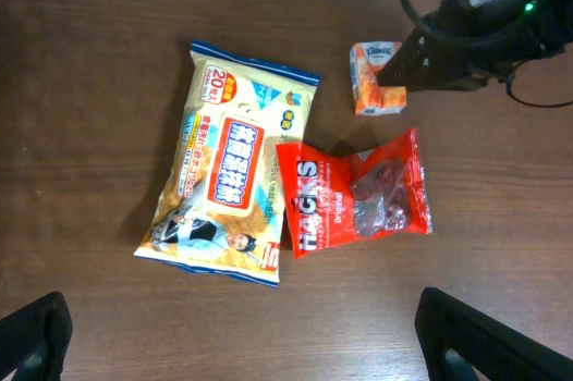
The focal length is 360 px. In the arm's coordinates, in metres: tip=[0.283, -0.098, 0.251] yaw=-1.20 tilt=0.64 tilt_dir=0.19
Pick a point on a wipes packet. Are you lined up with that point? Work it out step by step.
Wipes packet: at (215, 233)
Spot straight below the gripper: (211, 266)
Gap right in the image ≈ 0.003 m
Gap up in the image ≈ 0.029 m
Image right, in the arm's axes = (cos(yaw), sin(yaw)) = (cos(-1.20), sin(-1.20)) = (0.362, -0.932)
Image up, in the arm's axes = (-sin(yaw), cos(yaw)) = (0.932, 0.362)
Move = gap right · image right + gap up · image up = 0.003 · (0.362, -0.932) + 0.029 · (0.932, 0.362) = (0.028, 0.008) m
Goal = tip + move = (0.283, -0.098) + (0.028, 0.008) = (0.311, -0.090) m
Distance to move = √(0.028² + 0.008²) = 0.029 m
Lined up (within 0.02 m)? 0.029 ≥ 0.02, so no
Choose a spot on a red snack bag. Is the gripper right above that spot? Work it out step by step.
Red snack bag: at (355, 196)
Spot straight below the gripper: (211, 266)
Gap right in the image ≈ 0.138 m
Gap up in the image ≈ 0.066 m
Image right, in the arm's axes = (cos(yaw), sin(yaw)) = (cos(-1.20), sin(-1.20)) = (0.362, -0.932)
Image up, in the arm's axes = (-sin(yaw), cos(yaw)) = (0.932, 0.362)
Move = gap right · image right + gap up · image up = 0.138 · (0.362, -0.932) + 0.066 · (0.932, 0.362) = (0.111, -0.105) m
Goal = tip + move = (0.283, -0.098) + (0.111, -0.105) = (0.394, -0.203) m
Distance to move = √(0.111² + (-0.105)²) = 0.153 m
Lined up (within 0.02 m)? 0.153 ≥ 0.02, so no
